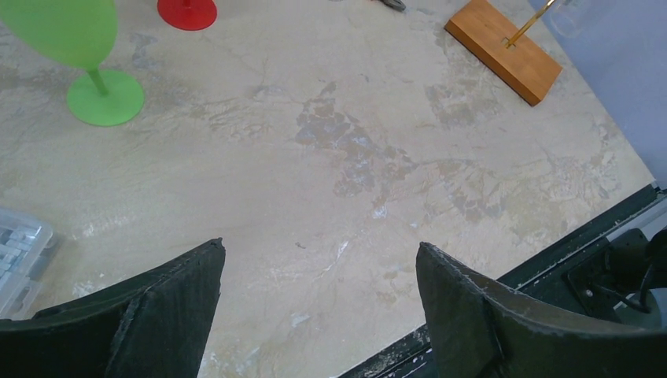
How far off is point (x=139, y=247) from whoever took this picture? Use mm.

335 mm.

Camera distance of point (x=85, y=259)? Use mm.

318 mm.

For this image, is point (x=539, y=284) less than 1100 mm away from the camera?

Yes.

